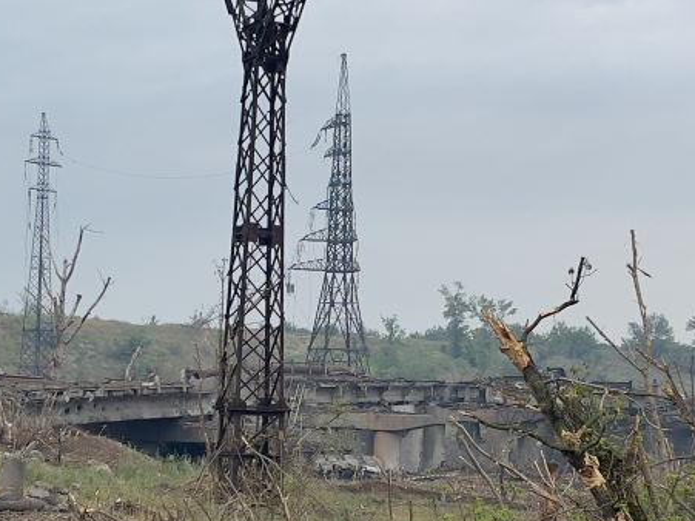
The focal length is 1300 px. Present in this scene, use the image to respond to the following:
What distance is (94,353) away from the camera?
77.4 meters

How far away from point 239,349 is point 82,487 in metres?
2.98

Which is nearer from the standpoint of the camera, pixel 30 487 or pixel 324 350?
pixel 30 487

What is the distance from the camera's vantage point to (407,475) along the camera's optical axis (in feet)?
120

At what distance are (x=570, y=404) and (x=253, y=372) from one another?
41.3 feet

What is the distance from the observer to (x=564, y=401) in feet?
22.1

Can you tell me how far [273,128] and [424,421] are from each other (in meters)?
22.8

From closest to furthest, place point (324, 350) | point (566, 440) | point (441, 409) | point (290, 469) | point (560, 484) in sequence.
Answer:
point (566, 440), point (560, 484), point (290, 469), point (441, 409), point (324, 350)

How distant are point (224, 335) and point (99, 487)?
2809 millimetres

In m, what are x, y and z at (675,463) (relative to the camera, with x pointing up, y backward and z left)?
(-1.24, -7.88, -2.00)

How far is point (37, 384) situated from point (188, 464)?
1044cm

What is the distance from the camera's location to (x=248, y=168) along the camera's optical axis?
18.8 m

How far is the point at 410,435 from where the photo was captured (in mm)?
40959

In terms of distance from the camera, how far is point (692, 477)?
775 cm

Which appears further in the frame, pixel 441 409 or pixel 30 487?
pixel 441 409

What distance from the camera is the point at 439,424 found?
41589mm

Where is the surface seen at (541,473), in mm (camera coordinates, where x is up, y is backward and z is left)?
(-1247, -7550, -1132)

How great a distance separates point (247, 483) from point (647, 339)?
4.81 meters

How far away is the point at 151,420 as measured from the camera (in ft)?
116

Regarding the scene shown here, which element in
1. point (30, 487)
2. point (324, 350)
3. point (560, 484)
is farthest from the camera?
point (324, 350)

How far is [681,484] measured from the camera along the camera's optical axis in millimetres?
7492

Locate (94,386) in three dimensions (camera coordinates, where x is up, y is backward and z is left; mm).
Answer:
(-3294, -33891, 6612)

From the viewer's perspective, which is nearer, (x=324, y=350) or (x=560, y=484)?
(x=560, y=484)
